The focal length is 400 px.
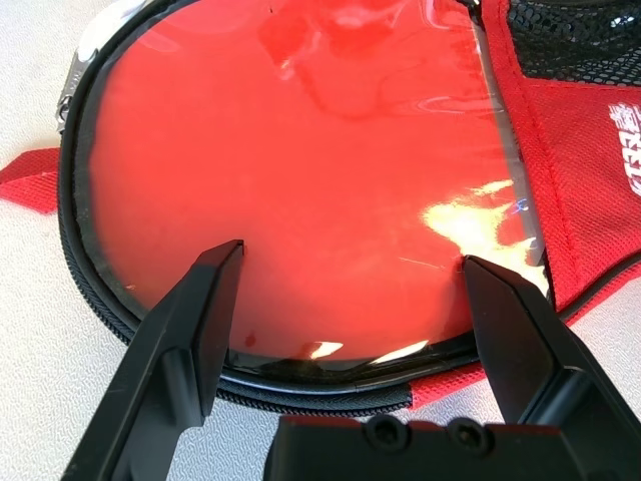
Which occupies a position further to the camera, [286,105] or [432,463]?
[286,105]

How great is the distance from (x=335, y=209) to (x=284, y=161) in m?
0.026

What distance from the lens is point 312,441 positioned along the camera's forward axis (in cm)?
5.6

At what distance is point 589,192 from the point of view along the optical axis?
0.138 m

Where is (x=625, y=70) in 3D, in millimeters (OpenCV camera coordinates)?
(122, -69, 158)

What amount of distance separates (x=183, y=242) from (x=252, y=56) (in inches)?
3.19

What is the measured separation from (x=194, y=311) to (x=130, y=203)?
7.0 centimetres

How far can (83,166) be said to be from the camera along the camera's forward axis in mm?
139

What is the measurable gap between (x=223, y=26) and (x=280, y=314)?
0.121 metres

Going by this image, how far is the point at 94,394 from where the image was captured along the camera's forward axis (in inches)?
4.82

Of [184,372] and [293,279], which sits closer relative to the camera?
[184,372]

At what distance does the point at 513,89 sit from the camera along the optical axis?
157mm

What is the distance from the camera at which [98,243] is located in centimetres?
13.2

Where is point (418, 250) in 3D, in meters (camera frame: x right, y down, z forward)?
(0.033, 0.002, 0.134)

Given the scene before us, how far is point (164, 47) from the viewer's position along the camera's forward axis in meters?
0.160

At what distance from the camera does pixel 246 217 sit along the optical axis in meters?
0.137

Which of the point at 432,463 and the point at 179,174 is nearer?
the point at 432,463

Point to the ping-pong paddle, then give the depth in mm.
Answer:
(301, 180), 143 mm
